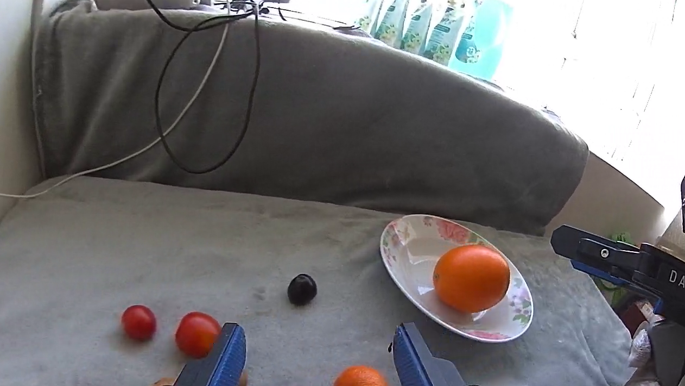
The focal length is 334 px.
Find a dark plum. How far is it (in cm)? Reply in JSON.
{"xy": [302, 289], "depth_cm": 26.6}
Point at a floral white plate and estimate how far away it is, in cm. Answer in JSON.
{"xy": [403, 258], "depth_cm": 33.2}
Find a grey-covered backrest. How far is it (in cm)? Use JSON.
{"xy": [327, 111], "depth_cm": 34.9}
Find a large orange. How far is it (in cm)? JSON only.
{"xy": [471, 277], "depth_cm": 26.4}
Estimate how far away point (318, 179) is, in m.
0.406
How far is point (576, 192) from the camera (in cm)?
51.5
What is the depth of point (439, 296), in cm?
29.7
